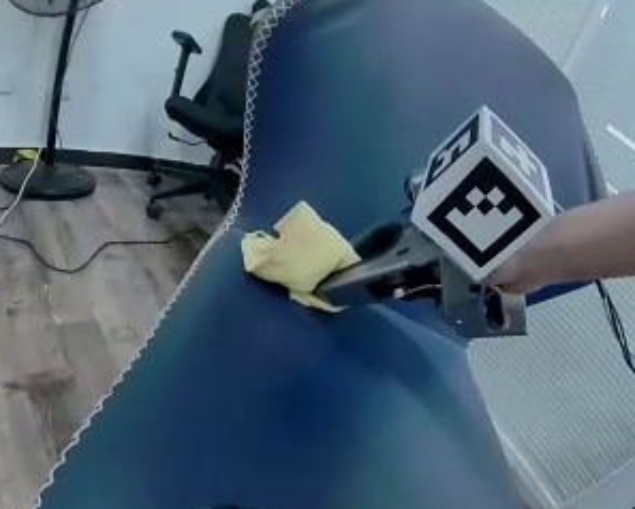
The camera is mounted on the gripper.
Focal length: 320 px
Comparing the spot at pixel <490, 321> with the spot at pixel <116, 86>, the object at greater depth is the spot at pixel <116, 86>.
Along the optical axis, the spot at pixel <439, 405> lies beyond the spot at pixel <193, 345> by 106 mm.
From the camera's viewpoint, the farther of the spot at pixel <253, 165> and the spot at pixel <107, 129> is the spot at pixel <107, 129>.
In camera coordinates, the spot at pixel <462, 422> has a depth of 304 mm.
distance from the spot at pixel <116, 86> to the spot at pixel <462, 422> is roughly 1751 mm
